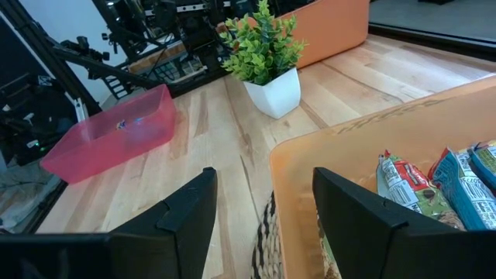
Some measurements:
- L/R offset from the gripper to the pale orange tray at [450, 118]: right: 6 inches
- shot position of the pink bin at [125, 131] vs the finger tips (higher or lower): higher
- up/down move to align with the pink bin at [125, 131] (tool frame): down: 4 inches
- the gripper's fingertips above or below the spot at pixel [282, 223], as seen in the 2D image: above
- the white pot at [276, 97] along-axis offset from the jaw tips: 11 inches
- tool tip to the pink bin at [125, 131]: 17 inches
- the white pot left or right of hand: right
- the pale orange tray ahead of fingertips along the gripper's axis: 4 inches
